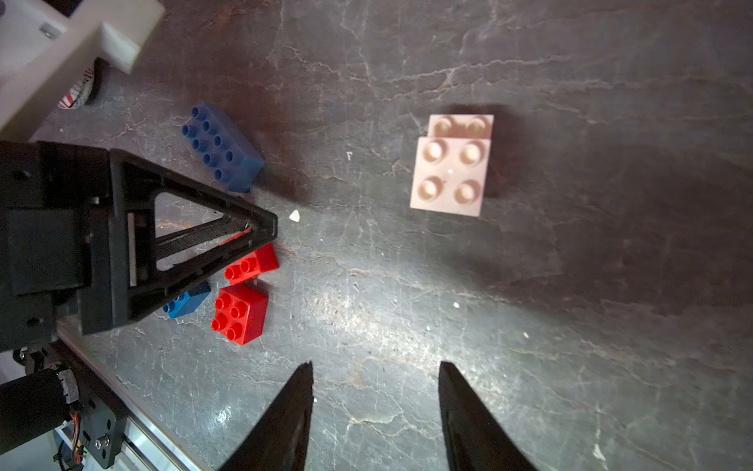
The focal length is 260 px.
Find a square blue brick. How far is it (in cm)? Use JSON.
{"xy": [220, 144], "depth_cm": 19.1}
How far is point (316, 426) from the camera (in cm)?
19.8
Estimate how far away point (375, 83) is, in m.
0.172
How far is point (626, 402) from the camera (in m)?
0.131
